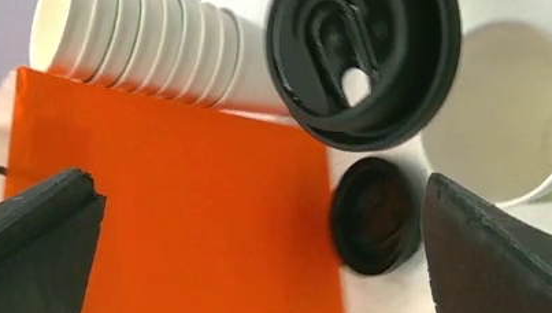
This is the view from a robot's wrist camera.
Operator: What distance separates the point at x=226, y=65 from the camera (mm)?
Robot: Looks like 456 mm.
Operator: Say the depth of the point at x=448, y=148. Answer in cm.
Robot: Roughly 31 cm.
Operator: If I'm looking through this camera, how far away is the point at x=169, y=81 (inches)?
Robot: I'd estimate 17 in.
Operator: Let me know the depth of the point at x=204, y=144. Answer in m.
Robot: It's roughly 0.45 m from the lens.
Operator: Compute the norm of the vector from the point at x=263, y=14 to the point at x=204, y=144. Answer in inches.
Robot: Around 10 in.
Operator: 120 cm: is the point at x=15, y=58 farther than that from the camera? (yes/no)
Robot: No
